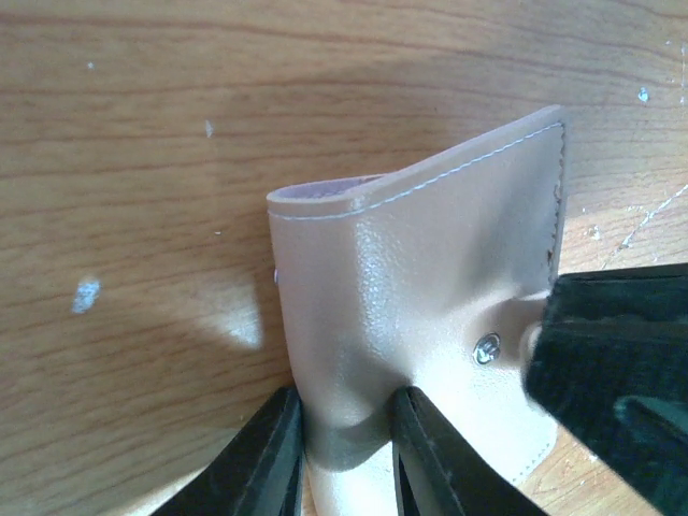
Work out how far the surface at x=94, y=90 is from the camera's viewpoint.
Roughly 6.2 cm.
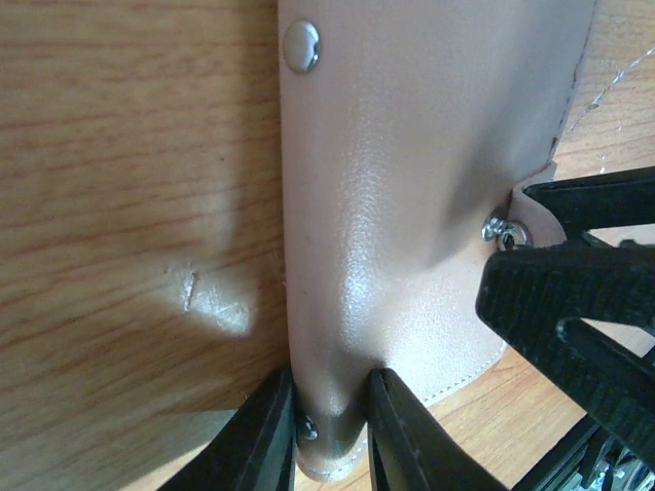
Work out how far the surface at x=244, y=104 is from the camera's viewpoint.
Roughly 6.7 cm.
